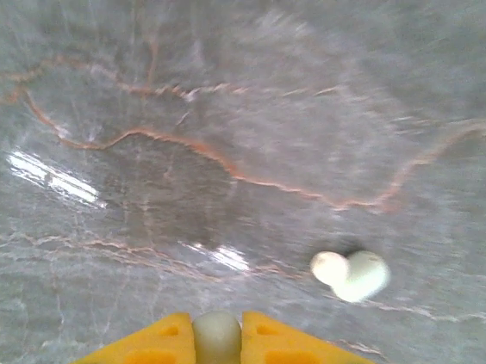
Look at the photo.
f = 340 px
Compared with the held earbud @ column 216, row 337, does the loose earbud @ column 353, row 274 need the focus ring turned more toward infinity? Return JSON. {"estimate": "yes"}
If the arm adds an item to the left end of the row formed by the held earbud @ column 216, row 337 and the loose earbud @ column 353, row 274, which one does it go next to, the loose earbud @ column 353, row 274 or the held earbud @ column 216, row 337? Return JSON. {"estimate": "the held earbud"}
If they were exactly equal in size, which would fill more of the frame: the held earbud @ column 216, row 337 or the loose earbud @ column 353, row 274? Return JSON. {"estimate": "the held earbud"}
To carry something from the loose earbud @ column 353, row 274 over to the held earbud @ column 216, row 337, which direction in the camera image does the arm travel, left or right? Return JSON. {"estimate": "left"}
